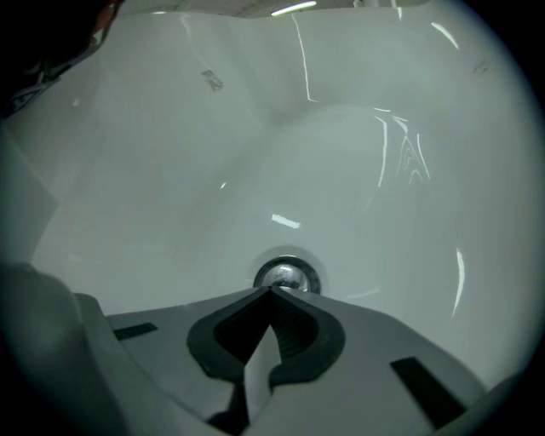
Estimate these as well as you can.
point [281, 316] depth (from camera) ... 0.086 m
camera-to-point [282, 310] distance ... 0.086 m
point-to-point distance point [281, 316]–point [282, 310] ... 0.006 m
